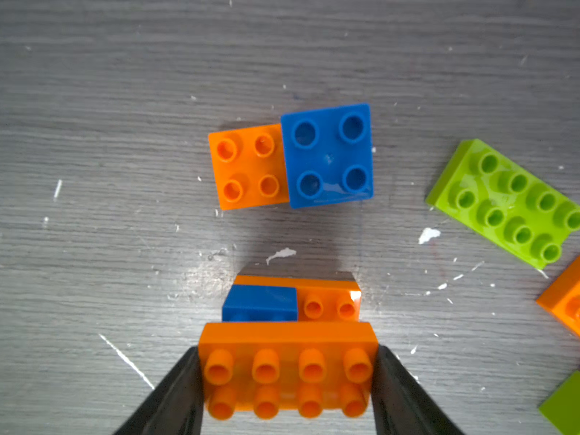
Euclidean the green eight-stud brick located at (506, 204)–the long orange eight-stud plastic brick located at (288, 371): 4.4 in
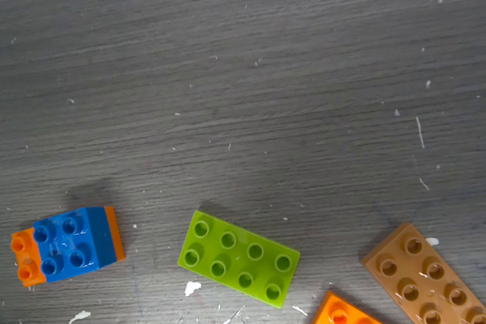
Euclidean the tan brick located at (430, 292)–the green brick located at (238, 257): 4.0 in
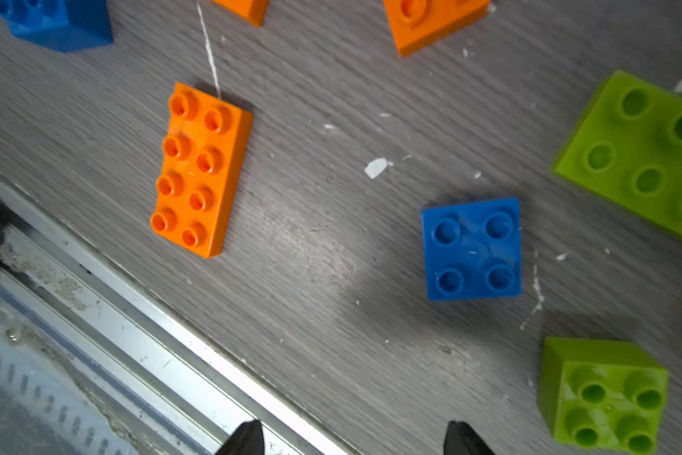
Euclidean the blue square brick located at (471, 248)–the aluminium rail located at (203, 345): 5.6 in
